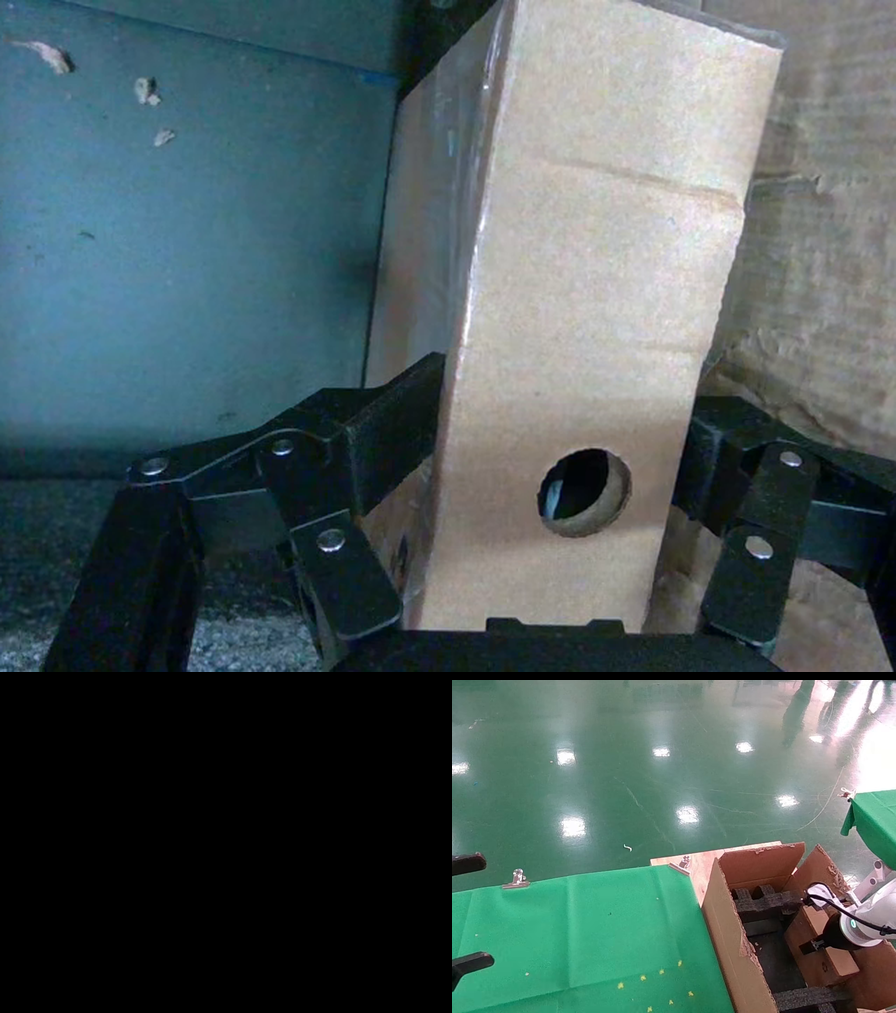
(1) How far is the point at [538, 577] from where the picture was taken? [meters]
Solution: 0.126 m
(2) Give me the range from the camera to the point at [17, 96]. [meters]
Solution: 0.228 m
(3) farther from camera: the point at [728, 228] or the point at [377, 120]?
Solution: The point at [377, 120]
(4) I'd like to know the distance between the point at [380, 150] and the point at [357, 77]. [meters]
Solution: 0.029 m
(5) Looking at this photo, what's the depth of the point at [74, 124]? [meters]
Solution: 0.234 m
